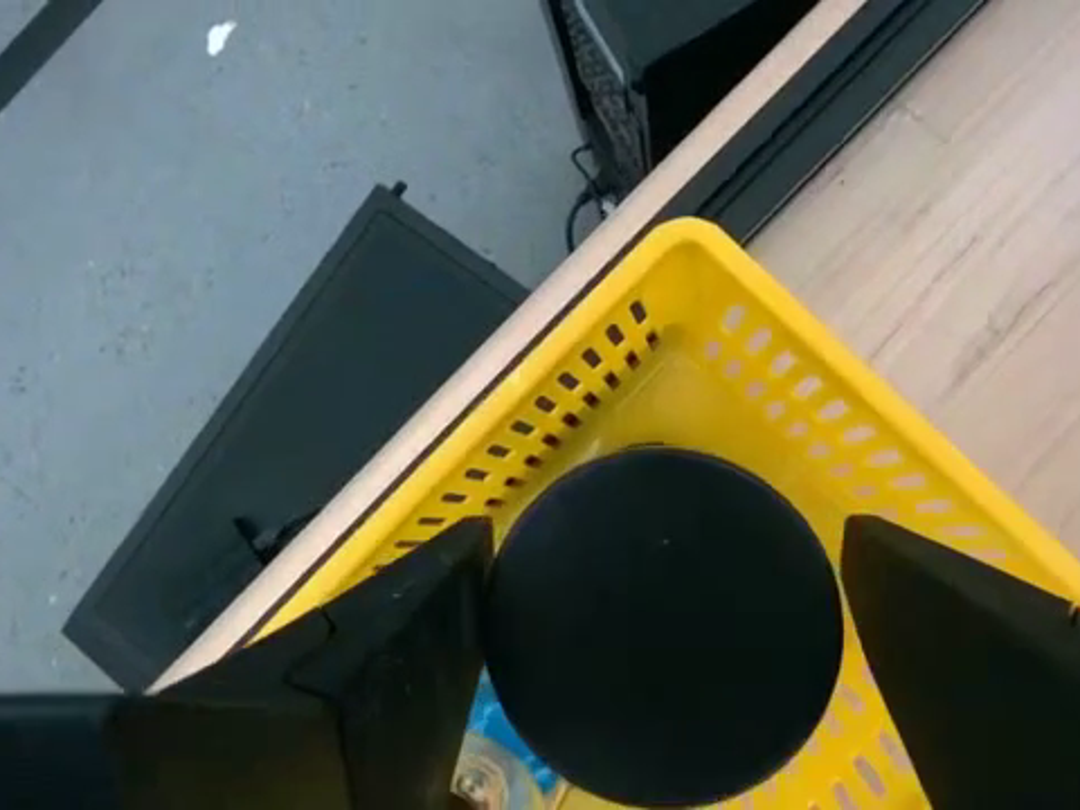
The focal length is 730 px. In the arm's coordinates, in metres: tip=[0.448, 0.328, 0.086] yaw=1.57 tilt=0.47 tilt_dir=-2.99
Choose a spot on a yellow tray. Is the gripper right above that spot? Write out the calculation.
Yellow tray: at (817, 385)
Where the gripper would land: (665, 539)
Error right in the picture ≈ 0.029 m
Error up in the picture ≈ 0.027 m
Picture right, in the arm's axes = (cos(yaw), sin(yaw)) = (cos(1.57), sin(1.57)) = (0.001, 1.000)
Picture up, in the arm's axes = (-sin(yaw), cos(yaw)) = (-1.000, 0.001)
Move = error right × picture right + error up × picture up = 0.029 × (0.001, 1.000) + 0.027 × (-1.000, 0.001) = (-0.027, 0.029) m
New position = tip + move = (0.448, 0.328) + (-0.027, 0.029) = (0.421, 0.357) m
Length of the move = √((-0.027)² + 0.029²) = 0.040 m
Lined up (within 0.02 m)? 0.040 ≥ 0.02, so no
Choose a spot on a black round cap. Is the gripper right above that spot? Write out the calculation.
Black round cap: at (658, 619)
Where the gripper would land: (665, 539)
Error right in the picture ≈ -0.001 m
Error up in the picture ≈ -0.008 m
Picture right, in the arm's axes = (cos(yaw), sin(yaw)) = (cos(1.57), sin(1.57)) = (0.001, 1.000)
Picture up, in the arm's axes = (-sin(yaw), cos(yaw)) = (-1.000, 0.001)
Move = error right × picture right + error up × picture up = -0.001 × (0.001, 1.000) + (-0.008) × (-1.000, 0.001) = (0.008, -0.001) m
New position = tip + move = (0.448, 0.328) + (0.008, -0.001) = (0.456, 0.327) m
Length of the move = √(0.008² + (-0.001)²) = 0.008 m
Lined up (within 0.02 m)? 0.008 < 0.02, so yes
